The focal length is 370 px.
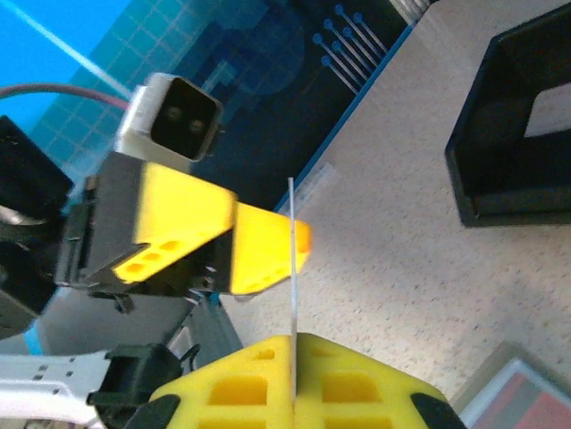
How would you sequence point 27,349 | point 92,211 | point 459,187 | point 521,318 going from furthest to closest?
point 27,349 → point 459,187 → point 521,318 → point 92,211

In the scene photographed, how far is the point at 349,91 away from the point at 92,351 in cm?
71.5

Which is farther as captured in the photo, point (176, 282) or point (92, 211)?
point (176, 282)

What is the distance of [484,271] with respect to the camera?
0.302 meters

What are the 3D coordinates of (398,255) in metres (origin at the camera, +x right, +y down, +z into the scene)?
(0.120, 0.043, 0.389)

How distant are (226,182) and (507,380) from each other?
1.880ft

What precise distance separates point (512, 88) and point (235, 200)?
0.324 metres

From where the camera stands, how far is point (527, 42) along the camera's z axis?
1.067 ft

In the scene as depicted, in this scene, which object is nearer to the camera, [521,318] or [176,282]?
[176,282]

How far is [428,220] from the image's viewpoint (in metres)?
0.388

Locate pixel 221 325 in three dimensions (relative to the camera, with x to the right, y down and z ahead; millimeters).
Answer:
(-106, 184, 612)

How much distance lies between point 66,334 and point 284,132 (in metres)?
0.548

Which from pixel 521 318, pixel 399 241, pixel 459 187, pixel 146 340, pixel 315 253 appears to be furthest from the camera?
pixel 146 340

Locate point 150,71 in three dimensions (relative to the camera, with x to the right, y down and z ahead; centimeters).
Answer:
(-23.0, -24.4, 62.9)

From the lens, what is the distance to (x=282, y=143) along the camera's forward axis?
0.742m

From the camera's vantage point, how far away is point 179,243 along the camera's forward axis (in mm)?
149

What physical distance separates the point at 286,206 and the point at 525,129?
1.290ft

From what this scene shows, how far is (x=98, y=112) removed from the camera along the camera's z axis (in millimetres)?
610

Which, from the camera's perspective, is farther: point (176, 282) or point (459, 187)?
point (459, 187)

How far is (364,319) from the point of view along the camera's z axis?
1.226 ft

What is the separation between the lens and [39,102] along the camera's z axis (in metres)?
0.576

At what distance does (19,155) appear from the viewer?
21.9 centimetres

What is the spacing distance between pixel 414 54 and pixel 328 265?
431 mm
